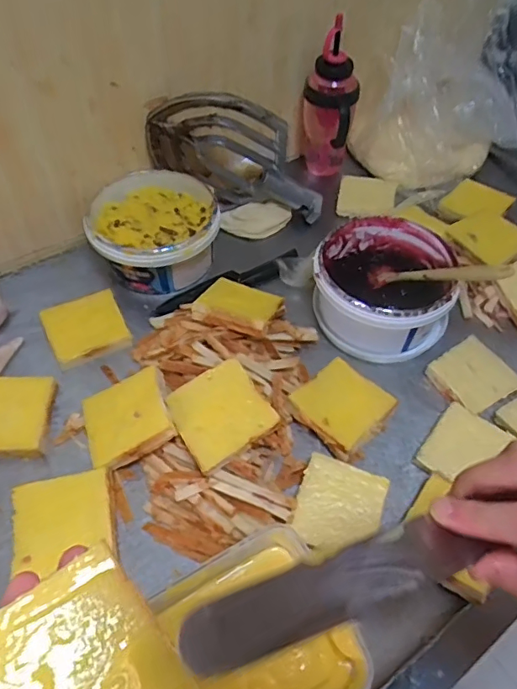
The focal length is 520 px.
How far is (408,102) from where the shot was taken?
3.132 feet

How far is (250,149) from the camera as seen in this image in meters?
0.881

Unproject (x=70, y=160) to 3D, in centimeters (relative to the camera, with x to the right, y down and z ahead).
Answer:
(-28.4, -27.8, 78.7)

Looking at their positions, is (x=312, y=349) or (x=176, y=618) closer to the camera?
(x=176, y=618)

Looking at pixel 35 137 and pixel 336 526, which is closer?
pixel 336 526

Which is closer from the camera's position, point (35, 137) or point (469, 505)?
point (469, 505)

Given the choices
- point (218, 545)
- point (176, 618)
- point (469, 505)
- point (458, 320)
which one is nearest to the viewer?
point (469, 505)

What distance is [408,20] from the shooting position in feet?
3.022

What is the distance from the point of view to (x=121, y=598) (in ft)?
0.692

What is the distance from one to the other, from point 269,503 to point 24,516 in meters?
0.281

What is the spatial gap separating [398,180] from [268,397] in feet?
1.738

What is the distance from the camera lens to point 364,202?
0.979 meters

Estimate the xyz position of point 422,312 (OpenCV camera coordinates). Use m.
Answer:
(0.219, -0.042, 0.684)

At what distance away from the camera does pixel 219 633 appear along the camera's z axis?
0.639 feet

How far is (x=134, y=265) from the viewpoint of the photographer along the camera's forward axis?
30.38 inches

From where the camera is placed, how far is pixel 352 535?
60.9 centimetres

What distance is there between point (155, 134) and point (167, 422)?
480mm

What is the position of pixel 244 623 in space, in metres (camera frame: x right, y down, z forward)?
(-0.005, 0.107, 0.199)

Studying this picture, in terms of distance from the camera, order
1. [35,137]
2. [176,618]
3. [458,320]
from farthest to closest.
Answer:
[458,320], [35,137], [176,618]

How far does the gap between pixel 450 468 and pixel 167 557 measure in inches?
14.10

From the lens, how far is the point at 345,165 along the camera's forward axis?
3.467ft

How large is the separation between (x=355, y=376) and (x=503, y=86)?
2.260 feet

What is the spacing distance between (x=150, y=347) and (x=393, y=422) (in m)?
0.368
